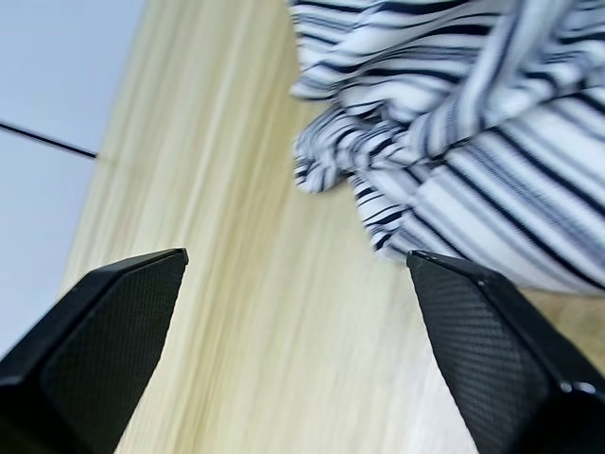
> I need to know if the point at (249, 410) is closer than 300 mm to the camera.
Yes.
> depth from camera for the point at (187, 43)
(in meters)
0.424 m.
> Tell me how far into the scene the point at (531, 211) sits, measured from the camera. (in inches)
4.1 in.
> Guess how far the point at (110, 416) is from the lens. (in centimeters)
6.0 cm.
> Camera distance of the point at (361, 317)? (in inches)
5.9 in.
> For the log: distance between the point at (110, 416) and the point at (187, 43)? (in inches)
20.0 in.
